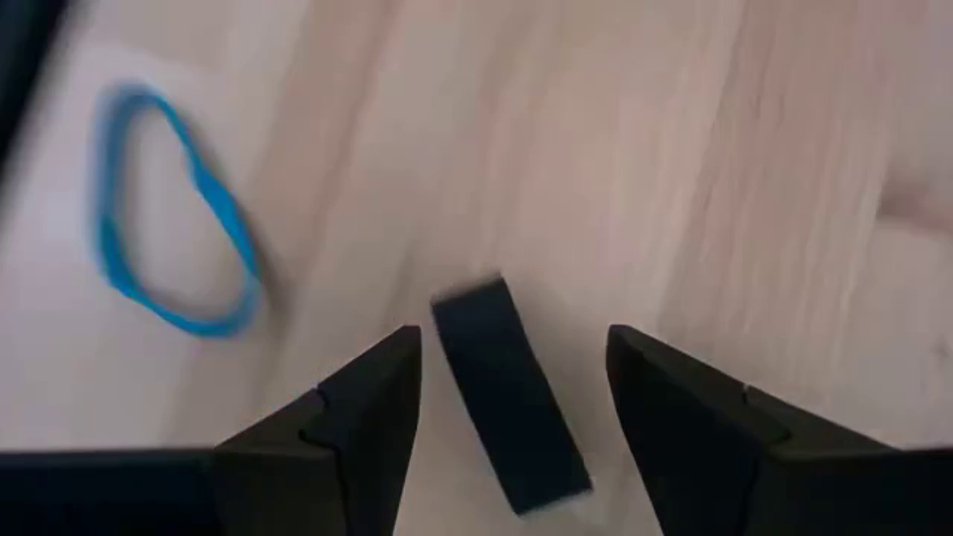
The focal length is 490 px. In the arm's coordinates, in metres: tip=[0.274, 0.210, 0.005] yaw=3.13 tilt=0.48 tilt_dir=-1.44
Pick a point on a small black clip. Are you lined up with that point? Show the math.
Small black clip: at (507, 395)
Going straight down, the gripper lands at: (520, 347)
Error right in the picture: about -0.004 m
Error up in the picture: about -0.011 m
Picture right, in the arm's axes = (cos(yaw), sin(yaw)) = (cos(3.13), sin(3.13)) = (-1.000, 0.012)
Picture up, in the arm's axes = (-sin(yaw), cos(yaw)) = (-0.012, -1.000)
Move = error right * picture right + error up * picture up = -0.004 * (-1.000, 0.012) + (-0.011) * (-0.012, -1.000) = (0.004, 0.011) m
Goal = tip + move = (0.274, 0.210) + (0.004, 0.011) = (0.278, 0.221) m
Length of the move = sqrt(0.004^2 + 0.011^2) = 0.012 m
Lined up (within 0.02 m)? 0.012 < 0.02, so yes
